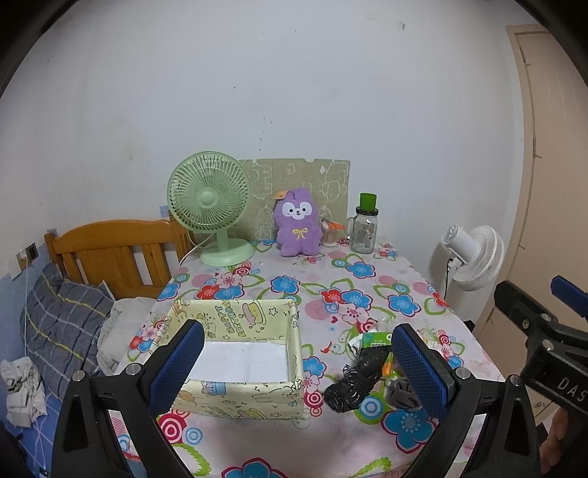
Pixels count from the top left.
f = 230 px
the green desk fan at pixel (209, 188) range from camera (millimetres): 489
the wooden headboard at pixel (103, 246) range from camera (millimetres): 699
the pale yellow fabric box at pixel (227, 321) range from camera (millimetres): 340
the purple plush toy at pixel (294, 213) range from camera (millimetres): 672
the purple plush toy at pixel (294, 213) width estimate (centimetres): 12.4
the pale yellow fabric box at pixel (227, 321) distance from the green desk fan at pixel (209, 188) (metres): 0.318
